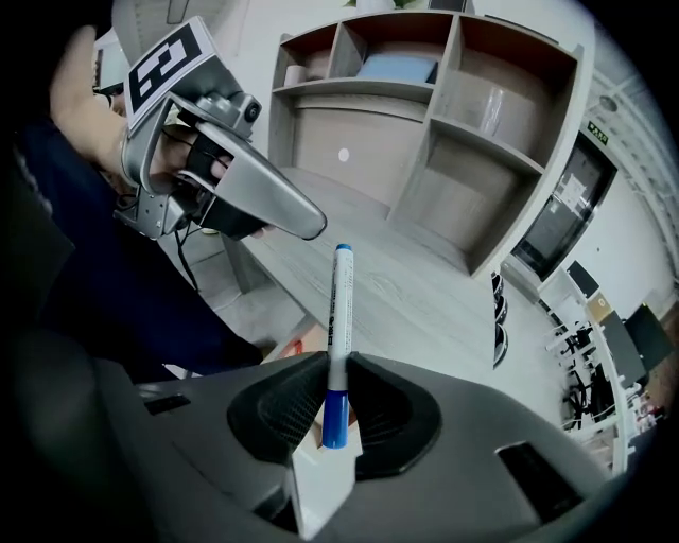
what is distance of the tan drawer at (297, 346) to the camera
Answer in a sentence. -> It's 301 mm away.
Need depth of the point at (324, 252) from the camera. Answer in a sentence. -> It's 267 mm away.
dist the point at (399, 174) to the tan drawer at (297, 346)? Tell me briefly. -> Just about 543 mm.
